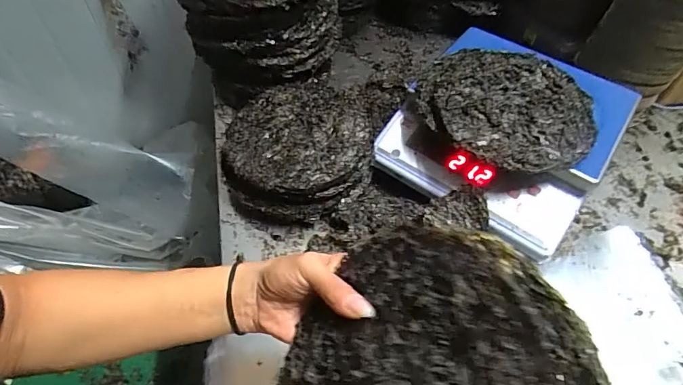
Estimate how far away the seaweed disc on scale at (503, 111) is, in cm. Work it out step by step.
Opposite edges: (430, 63), (590, 151)
True span ≈ 24.1 cm
Span in pixels = √((590 − 430)² + (151 − 63)²) = 183 px
Focal length ≈ 420 px
Distance from the camera = focal length × true span ÷ span in pixels = 420 × 24.1 ÷ 183 = 55.3 cm
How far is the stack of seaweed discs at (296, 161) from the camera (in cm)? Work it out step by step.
Opposite edges: (220, 150), (372, 150)
True span ≈ 22.3 cm
Span in pixels = 372 − 220 = 152 px
Distance from the camera = focal length × true span ÷ span in pixels = 420 × 22.3 ÷ 152 = 61.6 cm
